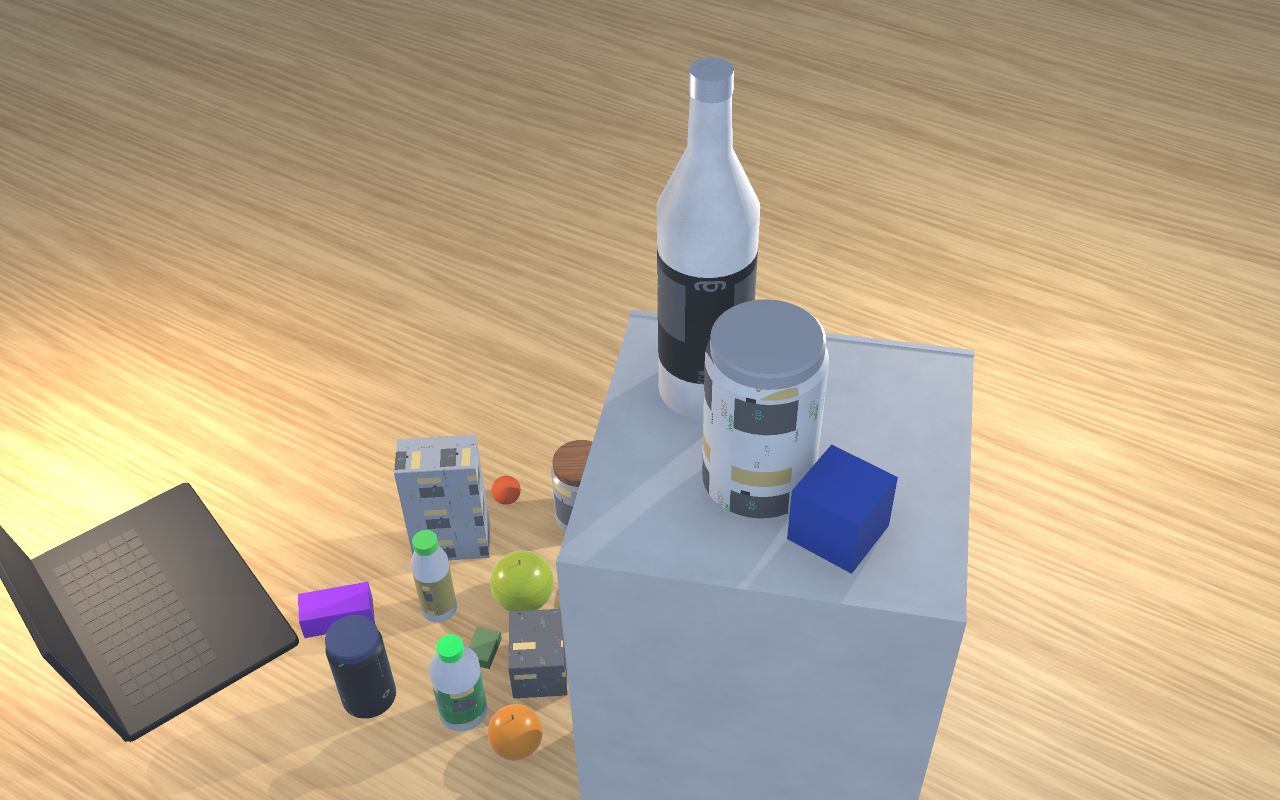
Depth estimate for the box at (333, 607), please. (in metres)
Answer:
1.66 m
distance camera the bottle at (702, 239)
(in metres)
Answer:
0.95 m
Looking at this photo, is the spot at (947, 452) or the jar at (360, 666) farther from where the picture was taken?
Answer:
The jar at (360, 666)
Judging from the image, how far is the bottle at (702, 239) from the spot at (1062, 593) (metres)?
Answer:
0.98 m
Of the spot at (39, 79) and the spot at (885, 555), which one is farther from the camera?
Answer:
The spot at (39, 79)
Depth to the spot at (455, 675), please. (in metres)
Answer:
1.51 m
